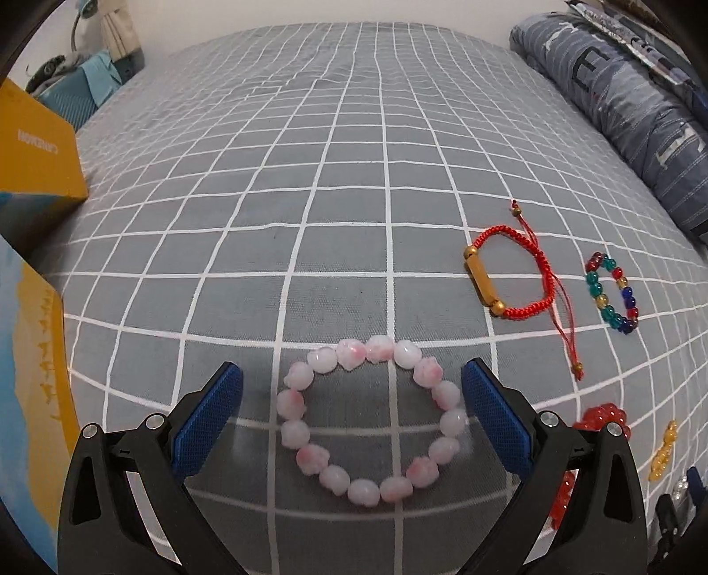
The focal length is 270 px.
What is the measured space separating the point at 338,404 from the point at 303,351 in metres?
0.028

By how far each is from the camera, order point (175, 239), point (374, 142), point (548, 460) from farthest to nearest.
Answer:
point (374, 142) → point (175, 239) → point (548, 460)

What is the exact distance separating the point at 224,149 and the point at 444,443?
0.282 metres

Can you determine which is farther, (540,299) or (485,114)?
(485,114)

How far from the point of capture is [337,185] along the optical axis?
178mm

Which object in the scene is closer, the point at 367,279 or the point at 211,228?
the point at 367,279

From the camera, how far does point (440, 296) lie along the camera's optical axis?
0.424 ft

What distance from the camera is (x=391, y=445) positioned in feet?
0.307

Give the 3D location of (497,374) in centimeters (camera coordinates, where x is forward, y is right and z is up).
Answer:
(10.8, 6.6, -3.8)

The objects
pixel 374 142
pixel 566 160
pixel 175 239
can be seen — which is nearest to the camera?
pixel 175 239

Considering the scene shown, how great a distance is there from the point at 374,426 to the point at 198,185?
0.689ft

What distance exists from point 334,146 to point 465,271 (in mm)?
154

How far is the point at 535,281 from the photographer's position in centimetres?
13.5

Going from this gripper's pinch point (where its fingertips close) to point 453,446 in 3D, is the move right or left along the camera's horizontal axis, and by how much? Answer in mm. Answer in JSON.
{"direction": "right", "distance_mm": 41}

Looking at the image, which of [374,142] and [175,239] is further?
[374,142]

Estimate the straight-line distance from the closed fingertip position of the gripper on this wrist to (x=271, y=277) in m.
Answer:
0.058

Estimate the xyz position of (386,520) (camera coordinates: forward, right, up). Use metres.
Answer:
(0.077, 0.013, -0.089)

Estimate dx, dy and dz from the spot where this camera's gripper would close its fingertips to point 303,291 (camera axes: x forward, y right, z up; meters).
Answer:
(0.000, -0.023, 0.034)

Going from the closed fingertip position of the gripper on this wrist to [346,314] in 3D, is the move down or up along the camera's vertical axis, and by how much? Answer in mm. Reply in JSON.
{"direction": "up", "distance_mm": 24}

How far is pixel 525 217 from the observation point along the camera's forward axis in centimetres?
16.6

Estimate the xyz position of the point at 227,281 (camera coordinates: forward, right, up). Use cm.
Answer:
(13.3, -6.6, 0.5)

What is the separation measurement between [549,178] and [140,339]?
359 mm

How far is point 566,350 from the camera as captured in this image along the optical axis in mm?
111

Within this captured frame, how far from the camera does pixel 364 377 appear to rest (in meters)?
0.108

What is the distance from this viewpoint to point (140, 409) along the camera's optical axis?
0.094 m

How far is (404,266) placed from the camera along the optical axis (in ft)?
0.455

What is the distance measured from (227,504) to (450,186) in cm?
23.0
